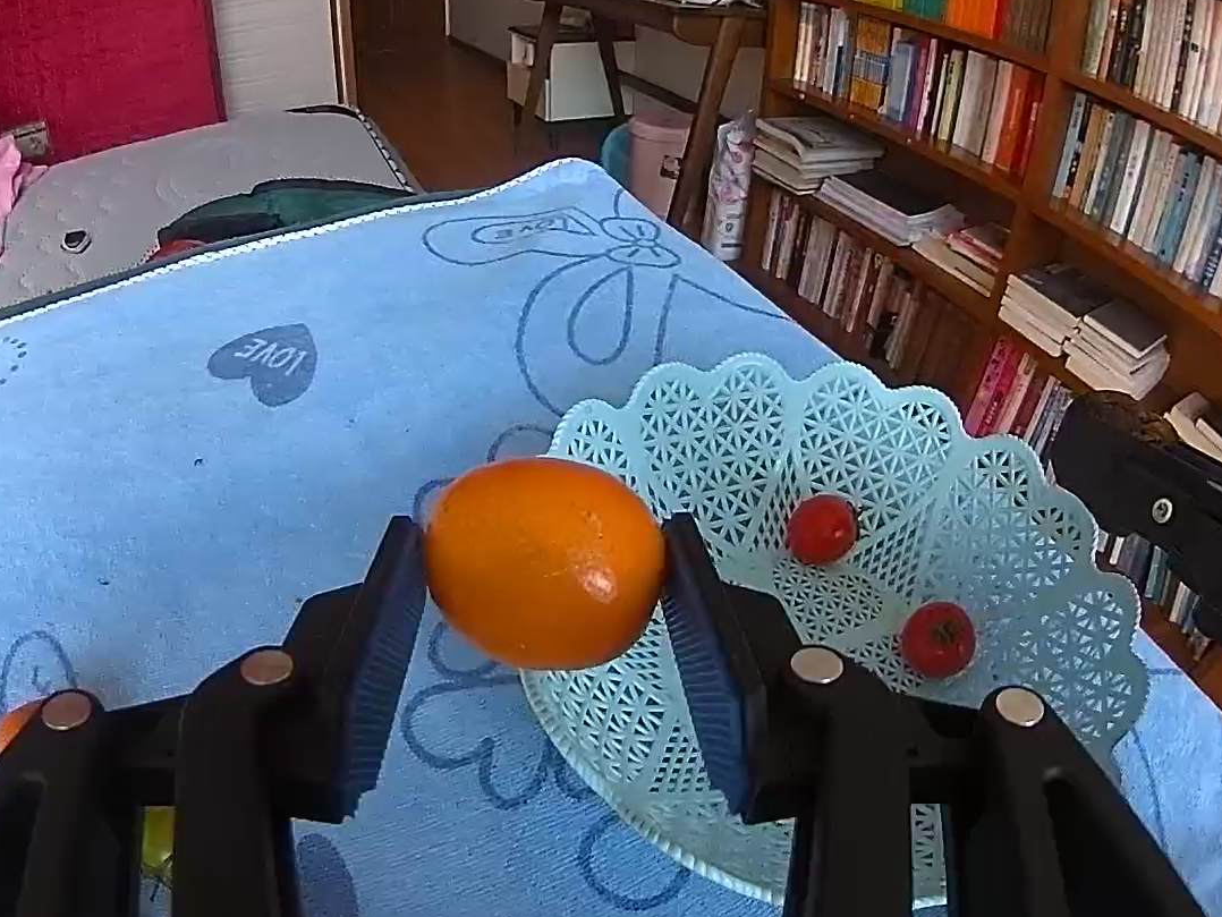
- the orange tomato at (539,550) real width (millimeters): 39
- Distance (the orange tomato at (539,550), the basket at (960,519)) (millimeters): 220
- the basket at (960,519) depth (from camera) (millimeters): 240
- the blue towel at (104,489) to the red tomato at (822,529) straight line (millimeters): 317
